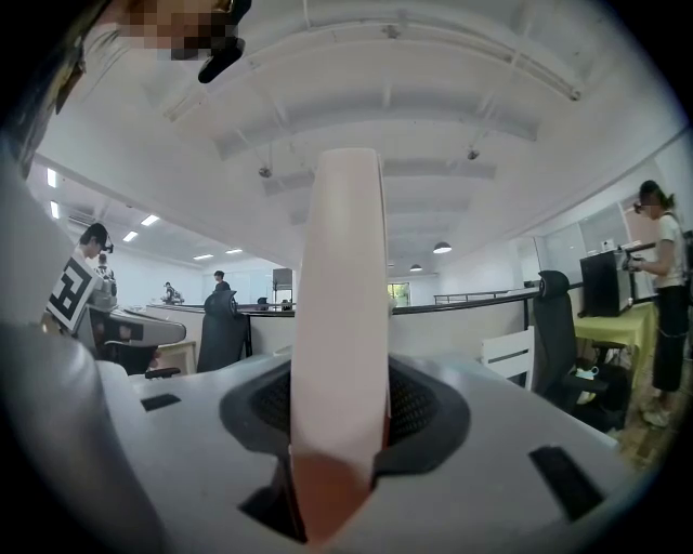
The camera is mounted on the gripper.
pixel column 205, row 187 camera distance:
6.8 feet.
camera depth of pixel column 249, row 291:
18.1 feet.
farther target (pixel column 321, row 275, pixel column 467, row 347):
Pixel column 467, row 347.
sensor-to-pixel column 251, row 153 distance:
7.3 feet.
